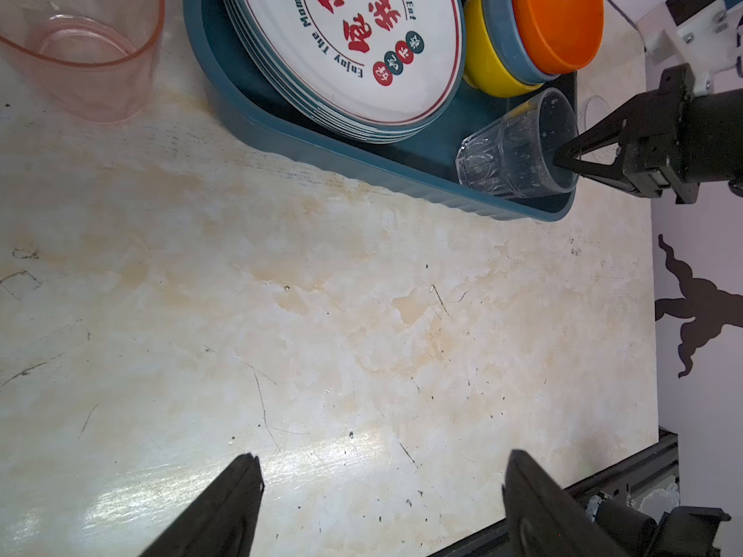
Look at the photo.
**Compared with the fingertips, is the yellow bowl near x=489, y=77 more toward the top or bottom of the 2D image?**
Top

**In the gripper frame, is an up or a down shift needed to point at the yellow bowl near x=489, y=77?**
Up

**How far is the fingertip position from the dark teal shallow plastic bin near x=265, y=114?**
17.0cm

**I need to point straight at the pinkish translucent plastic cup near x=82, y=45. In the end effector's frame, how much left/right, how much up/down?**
Left by 17.2cm, up by 11.6cm

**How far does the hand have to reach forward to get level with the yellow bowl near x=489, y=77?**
30.7cm

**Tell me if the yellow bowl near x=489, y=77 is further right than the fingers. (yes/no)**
Yes

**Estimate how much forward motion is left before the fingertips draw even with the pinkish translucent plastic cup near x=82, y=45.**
17.5cm

